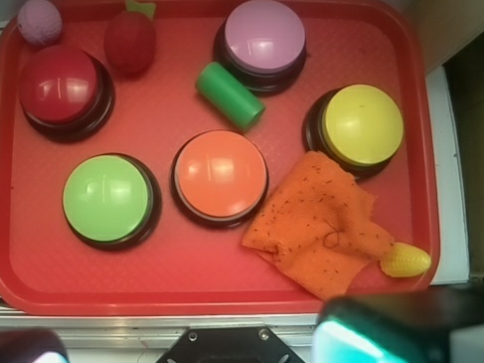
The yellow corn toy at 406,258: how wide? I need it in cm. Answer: That'd be about 3.2 centimeters.
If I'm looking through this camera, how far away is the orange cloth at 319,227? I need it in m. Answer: I'd estimate 0.283 meters.
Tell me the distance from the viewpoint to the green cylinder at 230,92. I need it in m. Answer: It's roughly 0.283 meters from the lens.
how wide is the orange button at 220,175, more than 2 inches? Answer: yes
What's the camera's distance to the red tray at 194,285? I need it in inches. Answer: The depth is 11.8 inches.
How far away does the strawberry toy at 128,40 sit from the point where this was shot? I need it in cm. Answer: The camera is 28.2 centimeters from the strawberry toy at 128,40.
